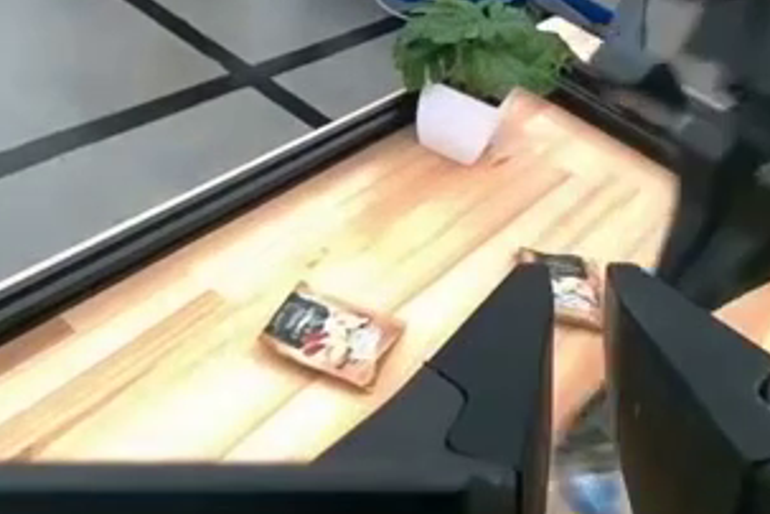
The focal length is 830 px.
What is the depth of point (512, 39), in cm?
63.7
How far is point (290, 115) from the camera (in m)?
2.179
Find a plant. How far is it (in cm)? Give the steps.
Location: (473, 44)
Endpoints: (399, 35), (567, 59)
Size in pixels = √((567 − 399)² + (59 − 35)²) = 170 px
True size ≈ 13.4 cm
Depth = focal length × true size ÷ size in pixels = 830 × 13.4 ÷ 170 = 65.4 cm
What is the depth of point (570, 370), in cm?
54.4
